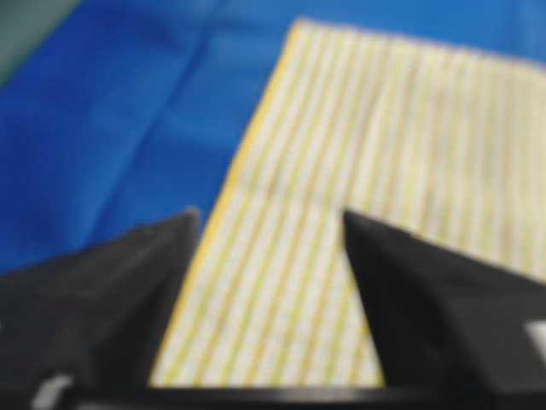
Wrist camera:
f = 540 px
Locate the blue cloth and estimate the distance from the camera (cm). Don't guess: give can't see it if it isn't shown. (x=112, y=128), 40 cm
